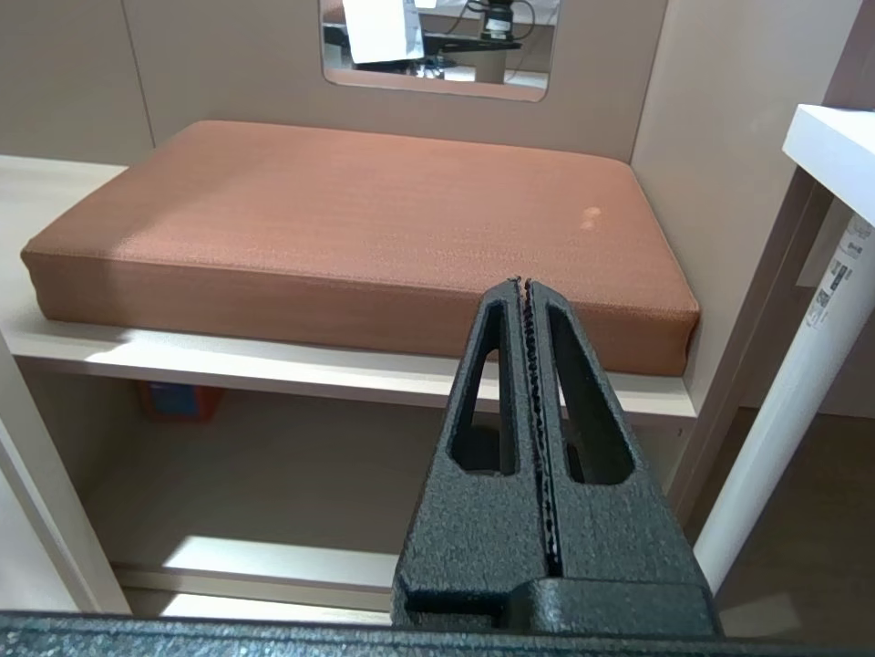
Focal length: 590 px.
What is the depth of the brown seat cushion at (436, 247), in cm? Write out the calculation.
True span ≈ 67.1 cm
Edge pixels: (66, 212), (679, 270)
Span in the image = sqrt((679 - 66)^2 + (270 - 212)^2) = 616 px
Depth = focal length * true span / span in the image = 590 * 67.1 / 616 = 64.3 cm
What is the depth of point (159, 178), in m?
0.715
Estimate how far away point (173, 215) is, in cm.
64.1
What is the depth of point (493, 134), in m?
0.935
